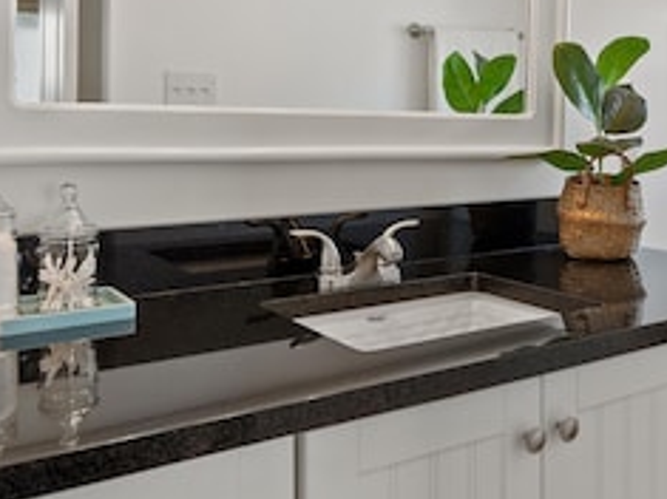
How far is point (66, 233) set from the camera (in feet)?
3.85

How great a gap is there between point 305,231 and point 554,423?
557 mm

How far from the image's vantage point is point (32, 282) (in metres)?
1.23

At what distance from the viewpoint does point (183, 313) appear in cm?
122

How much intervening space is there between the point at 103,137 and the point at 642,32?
125 centimetres

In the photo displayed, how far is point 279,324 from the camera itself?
115 cm

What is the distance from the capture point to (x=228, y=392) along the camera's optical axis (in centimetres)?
87

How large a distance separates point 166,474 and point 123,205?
577 millimetres

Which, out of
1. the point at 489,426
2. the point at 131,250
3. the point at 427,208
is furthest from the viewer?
the point at 427,208

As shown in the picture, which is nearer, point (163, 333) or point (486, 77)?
point (163, 333)

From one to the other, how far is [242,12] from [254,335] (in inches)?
22.4

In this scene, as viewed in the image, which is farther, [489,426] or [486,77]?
[486,77]

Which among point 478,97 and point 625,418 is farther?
point 478,97

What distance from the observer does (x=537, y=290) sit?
1332 millimetres

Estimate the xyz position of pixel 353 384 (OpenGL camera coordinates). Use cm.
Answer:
(2, -13, -88)

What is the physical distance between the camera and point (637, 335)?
3.54ft

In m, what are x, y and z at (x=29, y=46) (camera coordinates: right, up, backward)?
(-0.42, 0.29, -1.18)

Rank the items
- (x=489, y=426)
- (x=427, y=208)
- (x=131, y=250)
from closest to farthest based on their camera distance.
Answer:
(x=489, y=426)
(x=131, y=250)
(x=427, y=208)

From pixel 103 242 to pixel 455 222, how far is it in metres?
0.67

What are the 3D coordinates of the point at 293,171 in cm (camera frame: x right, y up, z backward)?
(-6, 14, -144)

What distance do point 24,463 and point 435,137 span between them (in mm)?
1014

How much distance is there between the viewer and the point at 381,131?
149 cm

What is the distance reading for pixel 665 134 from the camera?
188 centimetres
